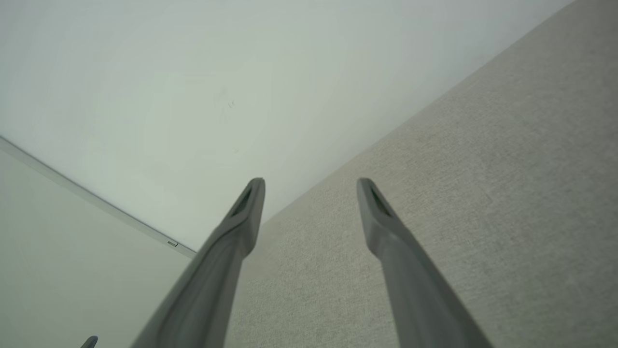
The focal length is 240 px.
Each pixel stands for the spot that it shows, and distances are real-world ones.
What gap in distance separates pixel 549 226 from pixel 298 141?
53.0cm

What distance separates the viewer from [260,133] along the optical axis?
63.8 centimetres

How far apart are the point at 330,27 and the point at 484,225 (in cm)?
46.1

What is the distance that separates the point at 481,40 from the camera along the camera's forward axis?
1.505 ft

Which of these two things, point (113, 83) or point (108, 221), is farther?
point (108, 221)

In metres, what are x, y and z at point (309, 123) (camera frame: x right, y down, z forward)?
(0.004, -0.122, 0.604)

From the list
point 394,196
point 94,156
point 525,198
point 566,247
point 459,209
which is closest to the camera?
point 566,247

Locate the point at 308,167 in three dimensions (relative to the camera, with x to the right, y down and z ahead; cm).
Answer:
(0.1, -1.2, 67.8)

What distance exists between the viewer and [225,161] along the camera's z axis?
70.8 cm

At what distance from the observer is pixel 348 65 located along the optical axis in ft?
1.696

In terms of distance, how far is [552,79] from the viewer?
0.231 metres

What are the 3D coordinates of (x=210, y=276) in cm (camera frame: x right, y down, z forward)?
(-2.7, 2.9, 6.6)

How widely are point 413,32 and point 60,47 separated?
861 mm

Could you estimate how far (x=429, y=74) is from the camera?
50.6 cm

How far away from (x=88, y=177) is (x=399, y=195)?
104.9cm

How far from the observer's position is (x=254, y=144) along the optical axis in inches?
26.01

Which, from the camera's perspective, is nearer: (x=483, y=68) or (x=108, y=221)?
(x=483, y=68)

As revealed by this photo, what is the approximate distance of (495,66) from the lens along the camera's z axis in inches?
12.73

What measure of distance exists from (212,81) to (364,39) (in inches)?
14.51

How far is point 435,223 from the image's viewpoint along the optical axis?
0.741ft

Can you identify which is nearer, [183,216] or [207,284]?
[207,284]

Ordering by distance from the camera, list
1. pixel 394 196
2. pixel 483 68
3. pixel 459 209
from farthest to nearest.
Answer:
pixel 483 68 > pixel 394 196 > pixel 459 209

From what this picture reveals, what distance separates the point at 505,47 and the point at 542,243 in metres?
0.487
